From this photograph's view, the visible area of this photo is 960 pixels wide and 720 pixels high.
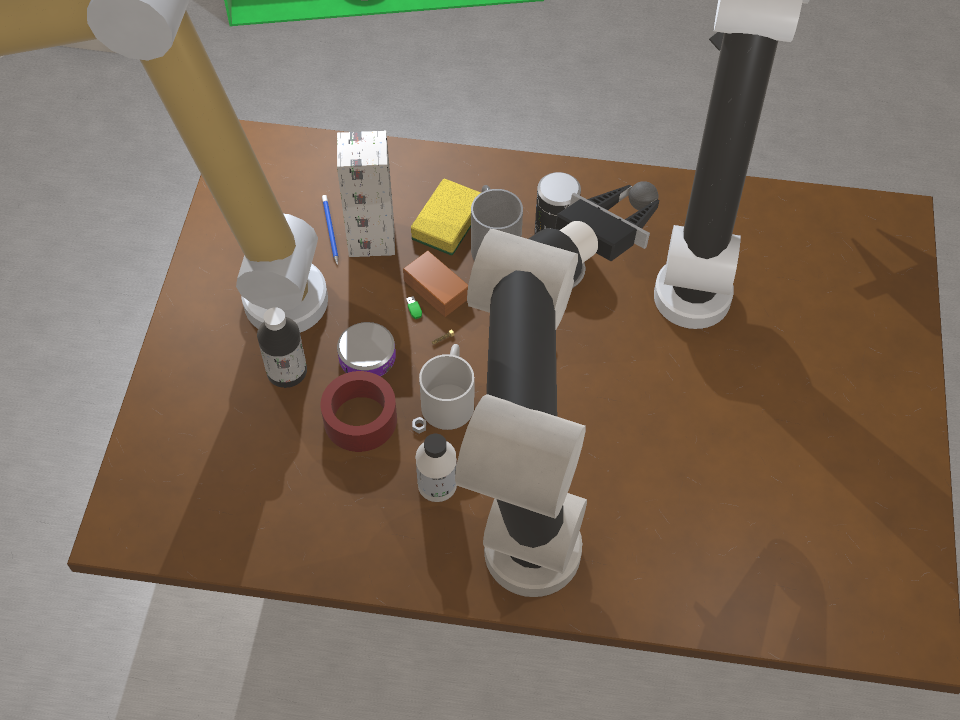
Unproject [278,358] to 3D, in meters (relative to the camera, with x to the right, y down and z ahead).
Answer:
(-0.286, -0.002, 1.799)

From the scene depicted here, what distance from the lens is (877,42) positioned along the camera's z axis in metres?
3.15

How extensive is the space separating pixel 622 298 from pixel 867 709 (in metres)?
0.90

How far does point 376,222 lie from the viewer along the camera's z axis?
1928mm

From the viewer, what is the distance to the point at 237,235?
176.6cm

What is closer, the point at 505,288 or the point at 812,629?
the point at 505,288

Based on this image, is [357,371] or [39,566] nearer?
[357,371]

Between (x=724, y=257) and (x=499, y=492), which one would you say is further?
(x=724, y=257)

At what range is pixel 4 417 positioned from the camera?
2558mm

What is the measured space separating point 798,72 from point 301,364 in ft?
5.81

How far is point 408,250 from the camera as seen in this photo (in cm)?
200.5

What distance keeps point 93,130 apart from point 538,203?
147.7 cm

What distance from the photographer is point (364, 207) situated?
189.7 cm

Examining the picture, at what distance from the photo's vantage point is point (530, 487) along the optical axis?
127.0cm

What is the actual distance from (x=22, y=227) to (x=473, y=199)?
1288 mm

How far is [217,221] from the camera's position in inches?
80.11

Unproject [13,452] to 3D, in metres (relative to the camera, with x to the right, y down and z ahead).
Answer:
(-0.926, 0.184, 2.515)
